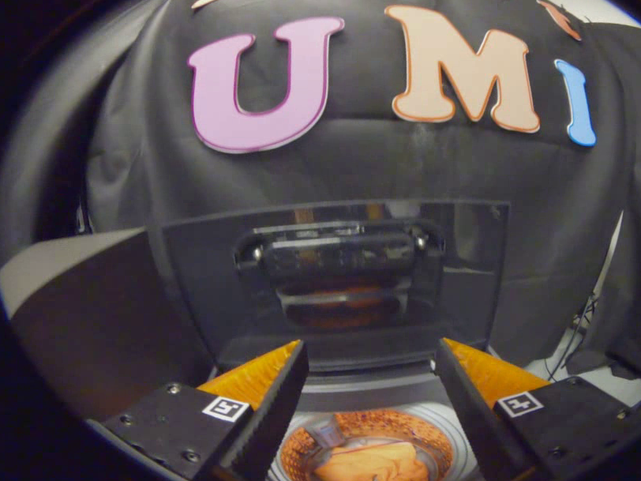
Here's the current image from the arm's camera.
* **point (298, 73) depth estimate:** 13 inches
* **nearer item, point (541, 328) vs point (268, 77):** point (268, 77)
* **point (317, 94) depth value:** 14 inches
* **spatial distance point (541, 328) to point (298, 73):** 37 inches
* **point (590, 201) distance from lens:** 14 inches
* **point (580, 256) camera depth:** 16 inches
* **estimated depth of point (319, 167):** 16 inches
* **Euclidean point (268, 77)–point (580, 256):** 34 inches
